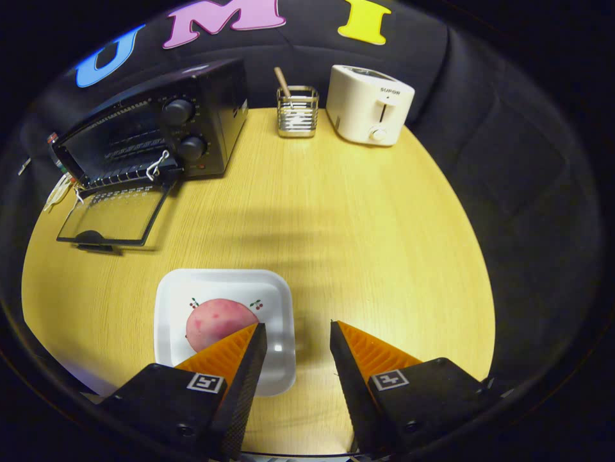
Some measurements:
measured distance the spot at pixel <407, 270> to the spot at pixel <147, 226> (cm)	33.5
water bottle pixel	not in view
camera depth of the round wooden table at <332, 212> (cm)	27.4
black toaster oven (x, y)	<184, 122>
